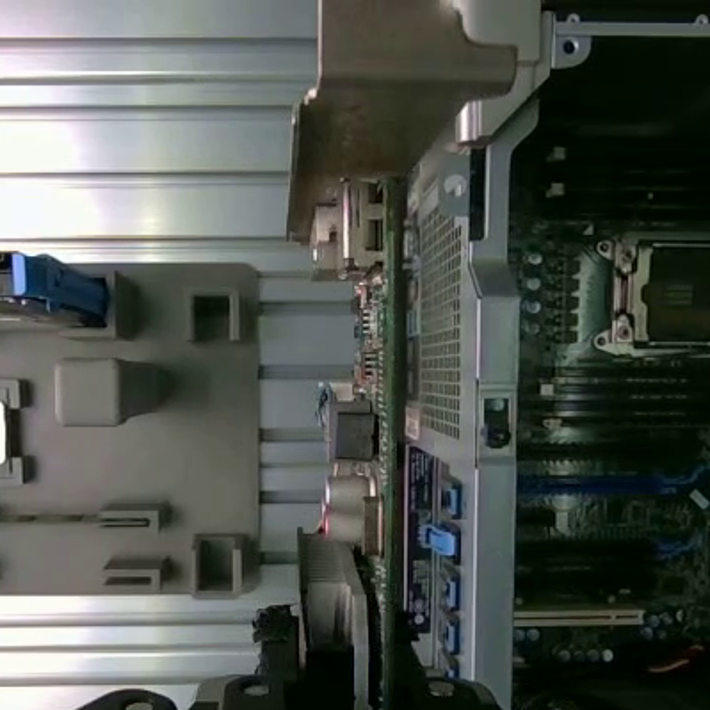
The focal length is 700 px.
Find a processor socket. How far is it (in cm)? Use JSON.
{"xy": [678, 294], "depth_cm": 42.0}
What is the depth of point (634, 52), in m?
0.28
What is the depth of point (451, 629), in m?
0.31
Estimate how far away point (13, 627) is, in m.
0.46
